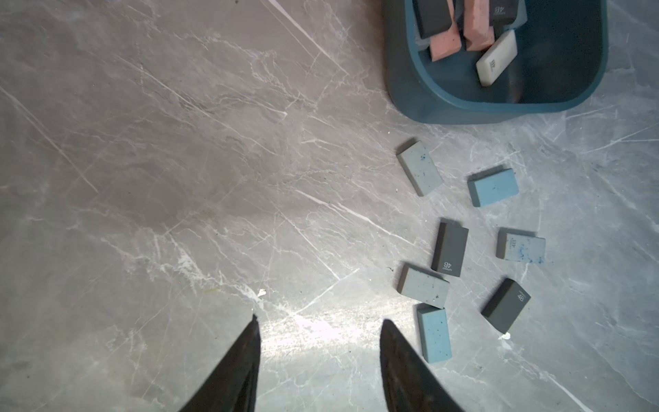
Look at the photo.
Q1. The blue eraser at [495, 187] is the goal: which vertical direction on screen gets the white eraser at [499, 55] there?
A1. Down.

Q2. in the photo, does the grey eraser at [415, 159] have to go down or up to get to the white eraser at [499, 55]?
A2. Up.

Q3. Without touching the camera, which way should the blue eraser at [495, 187] be moved sideways so that it's centred horizontally in the frame?
A3. Left.

Q4. Are the fingers to the right of the white eraser at [499, 55]?
A4. No.

Q5. As pictured, are the gripper fingers to the left or the right of the grey eraser at [415, 159]?
A5. Left.

Q6. Is 200mm of forward travel enough to carry the fingertips beyond the point where they line up with the grey eraser at [415, 159]?
A6. Yes.

